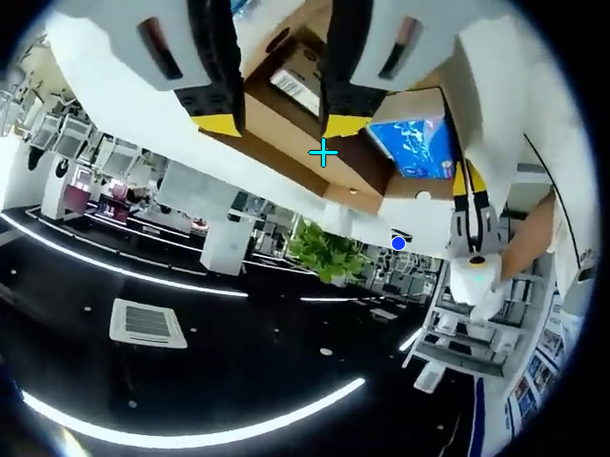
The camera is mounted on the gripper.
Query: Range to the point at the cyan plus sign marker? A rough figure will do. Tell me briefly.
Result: Roughly 259 mm.
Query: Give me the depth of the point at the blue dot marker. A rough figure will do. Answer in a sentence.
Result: The point at the blue dot marker sits about 1300 mm away.
